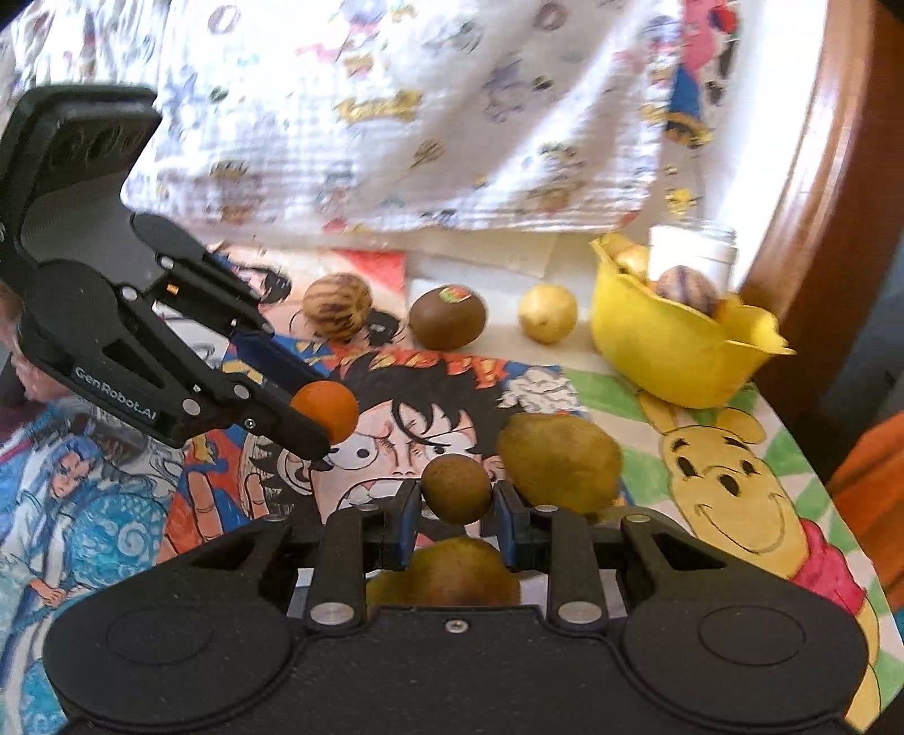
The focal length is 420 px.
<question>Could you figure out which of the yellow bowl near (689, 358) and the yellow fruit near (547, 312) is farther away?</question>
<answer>The yellow fruit</answer>
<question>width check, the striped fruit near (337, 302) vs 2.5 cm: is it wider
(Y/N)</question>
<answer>Y</answer>
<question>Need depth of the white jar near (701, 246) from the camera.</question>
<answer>28.3 cm</answer>
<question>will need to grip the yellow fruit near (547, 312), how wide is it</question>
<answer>5.4 cm</answer>
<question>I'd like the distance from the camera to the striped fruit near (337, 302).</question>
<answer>28.3 cm</answer>
